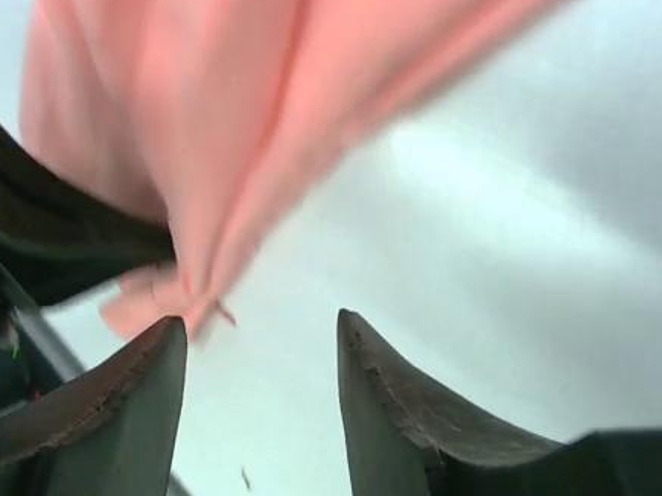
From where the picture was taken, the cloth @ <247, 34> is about 8.5 inches away.
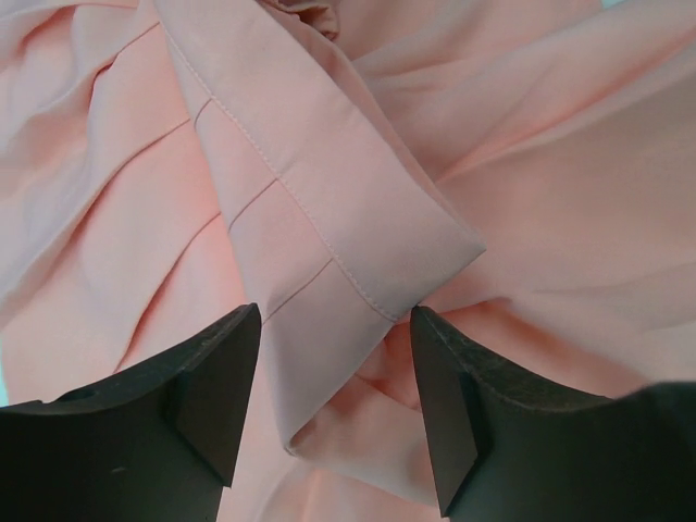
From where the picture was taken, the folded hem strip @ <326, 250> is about 5.8 inches away.
